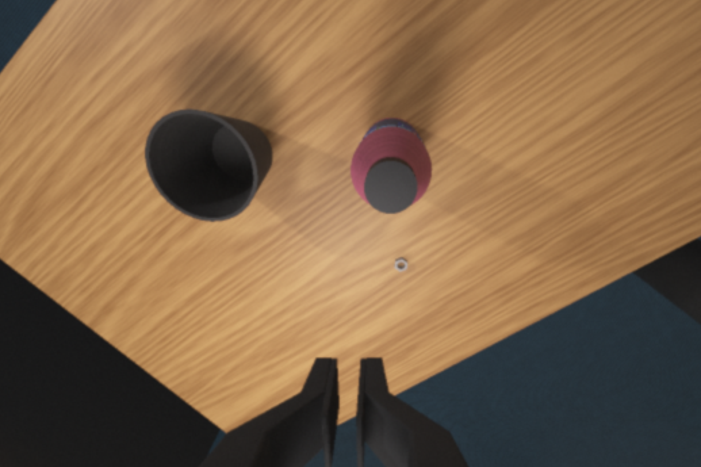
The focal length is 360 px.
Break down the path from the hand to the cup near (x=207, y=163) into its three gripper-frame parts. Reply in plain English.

The fingertips will meet the cup near (x=207, y=163) after a gripper-frame move of 14.5 cm left, 4.1 cm up and 23.3 cm forward.

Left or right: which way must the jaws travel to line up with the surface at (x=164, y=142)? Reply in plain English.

The lateral correction needed for the surface at (x=164, y=142) is to the left.

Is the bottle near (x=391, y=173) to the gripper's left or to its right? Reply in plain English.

Aligning the TCP with the bottle near (x=391, y=173) requires a shift to the right.

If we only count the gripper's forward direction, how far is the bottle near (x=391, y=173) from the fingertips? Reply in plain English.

For the fingertips to be even with the bottle near (x=391, y=173), the arm must advance 9.9 cm.

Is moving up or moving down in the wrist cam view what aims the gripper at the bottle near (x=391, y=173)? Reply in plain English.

The gripper, to aim squarely at the bottle near (x=391, y=173), must move in the image up.

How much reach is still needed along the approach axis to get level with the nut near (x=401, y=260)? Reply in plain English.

Along the tool axis, the nut near (x=401, y=260) sits beyond the tool tip by 24.0 cm.

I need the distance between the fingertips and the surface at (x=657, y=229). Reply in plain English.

The surface at (x=657, y=229) lies roughly 37.2 cm from the fingertips.

